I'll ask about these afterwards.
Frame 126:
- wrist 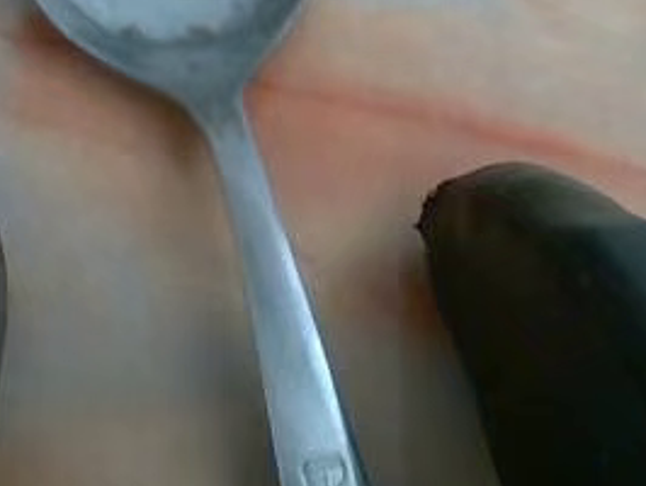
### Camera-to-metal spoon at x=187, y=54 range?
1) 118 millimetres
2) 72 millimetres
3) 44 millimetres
1

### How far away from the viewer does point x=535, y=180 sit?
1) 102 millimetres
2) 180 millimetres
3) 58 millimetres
1

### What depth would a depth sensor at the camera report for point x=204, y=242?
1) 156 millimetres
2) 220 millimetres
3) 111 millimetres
3

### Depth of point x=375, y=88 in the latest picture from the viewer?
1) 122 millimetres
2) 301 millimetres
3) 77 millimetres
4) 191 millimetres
1

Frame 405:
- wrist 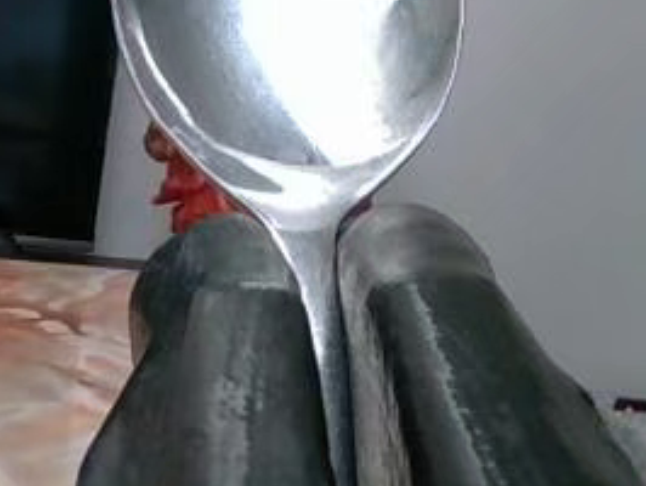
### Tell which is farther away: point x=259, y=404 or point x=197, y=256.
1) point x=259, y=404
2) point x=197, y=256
2

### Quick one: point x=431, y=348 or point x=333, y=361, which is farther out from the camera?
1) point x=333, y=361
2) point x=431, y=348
1

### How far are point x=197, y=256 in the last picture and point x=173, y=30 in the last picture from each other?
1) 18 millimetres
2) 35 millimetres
2

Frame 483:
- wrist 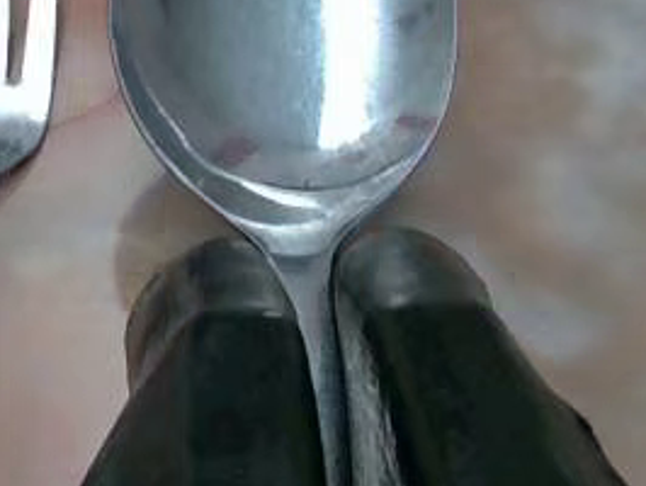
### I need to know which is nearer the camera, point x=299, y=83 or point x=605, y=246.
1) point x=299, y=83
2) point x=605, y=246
1

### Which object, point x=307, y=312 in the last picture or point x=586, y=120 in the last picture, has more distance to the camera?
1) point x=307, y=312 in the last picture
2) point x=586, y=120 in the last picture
2

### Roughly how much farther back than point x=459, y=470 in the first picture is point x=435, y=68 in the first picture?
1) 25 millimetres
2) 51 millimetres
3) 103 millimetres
1

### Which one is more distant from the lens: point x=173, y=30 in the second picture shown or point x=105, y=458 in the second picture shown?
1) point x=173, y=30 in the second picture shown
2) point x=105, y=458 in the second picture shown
1

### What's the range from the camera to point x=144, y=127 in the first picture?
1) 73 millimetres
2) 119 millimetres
2

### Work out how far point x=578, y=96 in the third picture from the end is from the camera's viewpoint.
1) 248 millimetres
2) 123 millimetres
2

